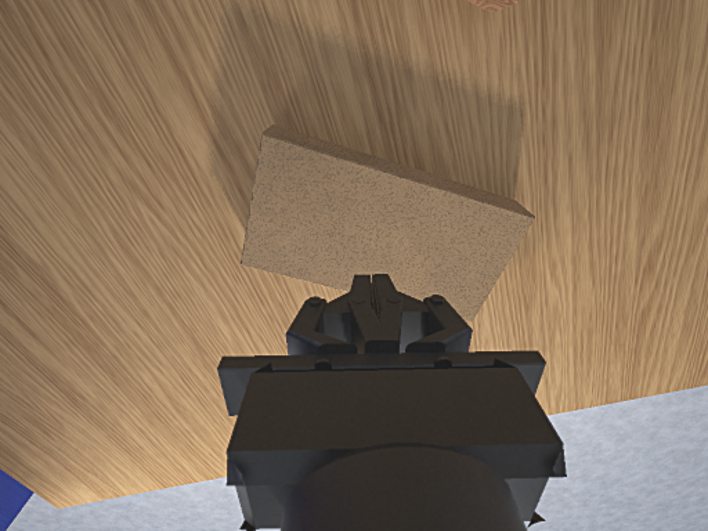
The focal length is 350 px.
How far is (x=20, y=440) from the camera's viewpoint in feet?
1.08

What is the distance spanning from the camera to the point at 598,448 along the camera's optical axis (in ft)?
5.76

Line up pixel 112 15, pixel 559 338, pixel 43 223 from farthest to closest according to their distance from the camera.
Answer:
pixel 559 338 → pixel 43 223 → pixel 112 15

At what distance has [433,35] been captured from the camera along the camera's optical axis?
17.1 cm

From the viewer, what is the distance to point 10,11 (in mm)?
165

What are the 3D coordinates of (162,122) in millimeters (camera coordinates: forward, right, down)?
(190, -104, -78)

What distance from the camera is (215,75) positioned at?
17.9 centimetres

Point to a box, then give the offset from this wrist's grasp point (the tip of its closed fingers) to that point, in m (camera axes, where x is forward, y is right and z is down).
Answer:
[375, 223], offset (0.041, 0.005, -0.036)

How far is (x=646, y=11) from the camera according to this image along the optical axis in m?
0.17

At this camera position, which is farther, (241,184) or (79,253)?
(79,253)

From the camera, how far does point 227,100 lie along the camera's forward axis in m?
0.18

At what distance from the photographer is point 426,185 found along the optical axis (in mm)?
179

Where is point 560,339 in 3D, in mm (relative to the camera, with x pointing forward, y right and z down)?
(269, 159, 57)

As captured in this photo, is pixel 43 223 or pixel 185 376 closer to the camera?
pixel 43 223

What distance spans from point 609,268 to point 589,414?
1.80 m

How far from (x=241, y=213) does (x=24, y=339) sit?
0.21m

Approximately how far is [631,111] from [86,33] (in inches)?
11.09

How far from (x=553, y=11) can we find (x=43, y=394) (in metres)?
0.45
